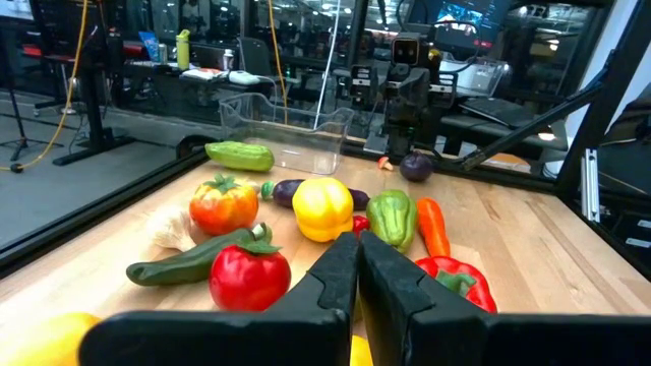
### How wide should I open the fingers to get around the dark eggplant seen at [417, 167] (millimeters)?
About 61 millimeters.

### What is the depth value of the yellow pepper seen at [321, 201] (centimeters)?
About 40.7 centimeters.

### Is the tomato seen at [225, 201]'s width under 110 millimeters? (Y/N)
Y.

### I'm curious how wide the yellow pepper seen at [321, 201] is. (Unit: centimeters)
About 7.3 centimeters.

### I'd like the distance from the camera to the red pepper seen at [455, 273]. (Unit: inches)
About 11.0 inches.

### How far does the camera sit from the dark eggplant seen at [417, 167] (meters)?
About 0.655 meters.

